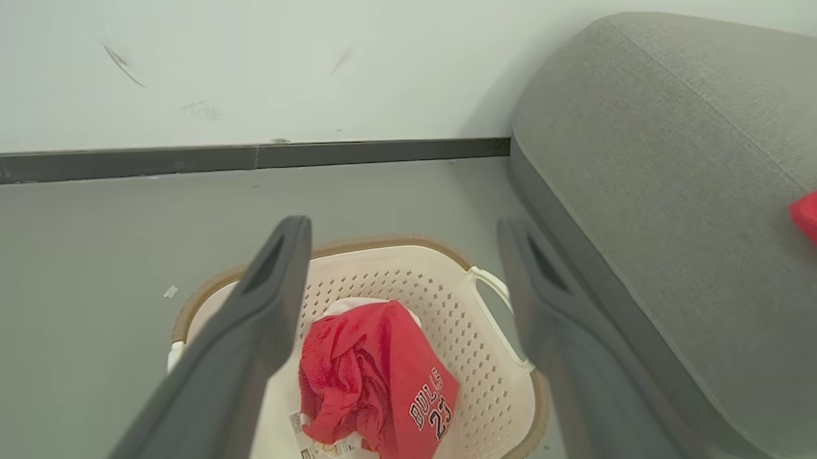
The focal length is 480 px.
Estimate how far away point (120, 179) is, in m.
0.60
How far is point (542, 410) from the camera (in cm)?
38.8
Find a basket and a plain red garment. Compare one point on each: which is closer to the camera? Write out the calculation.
Basket: at (406, 269), depth ≈ 49.6 cm
Plain red garment: at (380, 390), depth ≈ 42.7 cm
Comparison: 42.7 < 49.6
Answer: plain red garment
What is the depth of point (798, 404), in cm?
42.5
